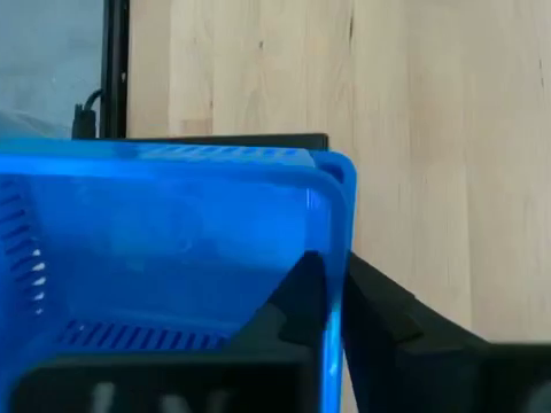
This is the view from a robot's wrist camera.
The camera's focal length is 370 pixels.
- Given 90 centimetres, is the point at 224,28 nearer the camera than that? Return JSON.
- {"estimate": true}
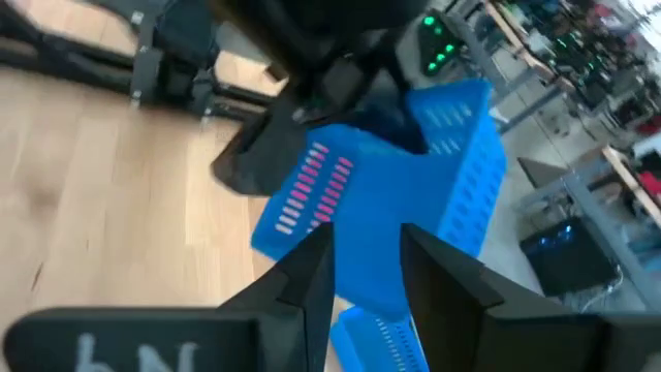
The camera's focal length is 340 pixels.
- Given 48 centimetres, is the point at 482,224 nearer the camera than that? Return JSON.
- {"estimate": true}
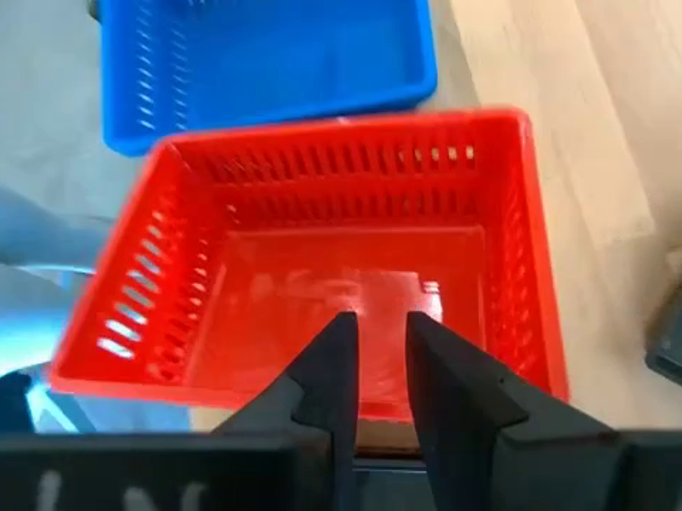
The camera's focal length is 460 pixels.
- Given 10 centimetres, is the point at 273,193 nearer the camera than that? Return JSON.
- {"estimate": false}
